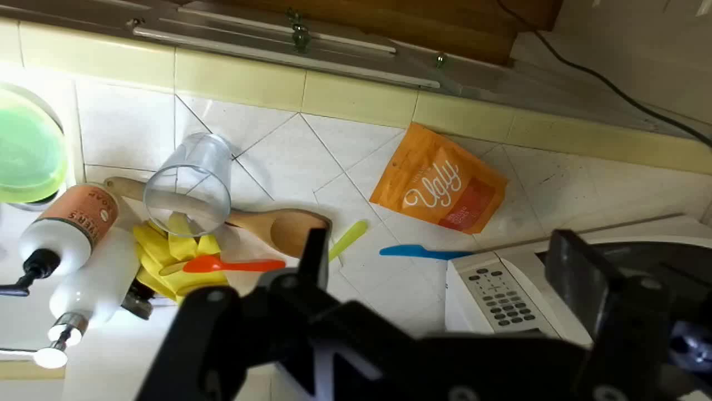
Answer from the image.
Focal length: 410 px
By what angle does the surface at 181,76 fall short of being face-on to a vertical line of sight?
0 deg
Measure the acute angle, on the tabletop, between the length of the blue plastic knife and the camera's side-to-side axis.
10 deg
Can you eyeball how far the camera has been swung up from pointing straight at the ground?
30 deg
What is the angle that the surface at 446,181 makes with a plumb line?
62 deg
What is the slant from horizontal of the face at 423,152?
4 deg
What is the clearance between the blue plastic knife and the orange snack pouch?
0.06 m
